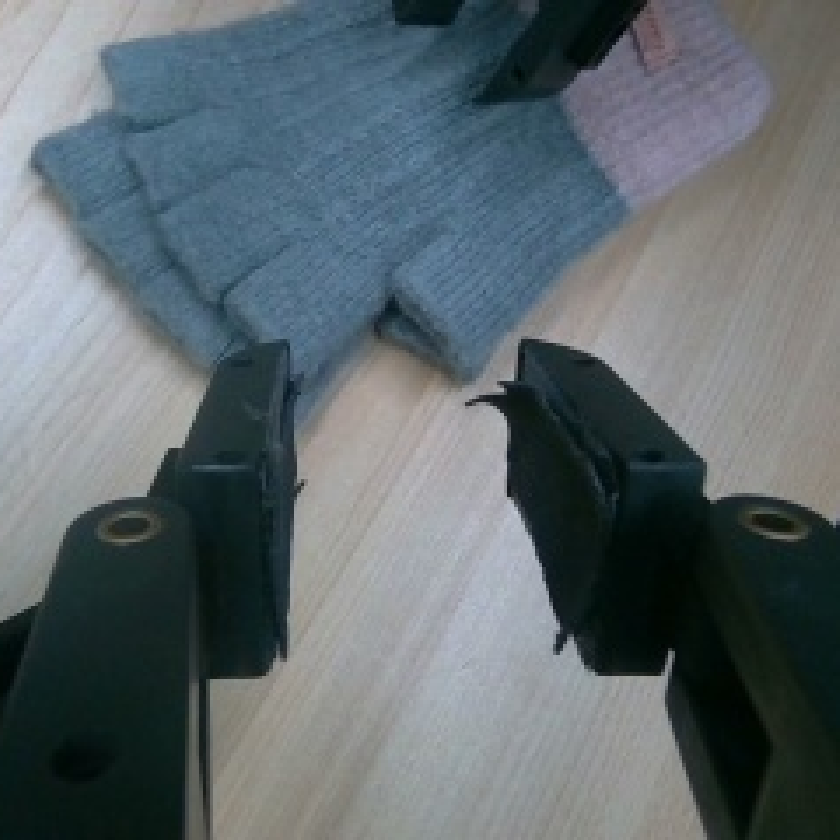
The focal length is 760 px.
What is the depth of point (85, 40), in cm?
20.1
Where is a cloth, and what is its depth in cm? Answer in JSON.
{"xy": [309, 201], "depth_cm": 18.5}
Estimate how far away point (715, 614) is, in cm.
7.1
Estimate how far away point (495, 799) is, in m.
0.170
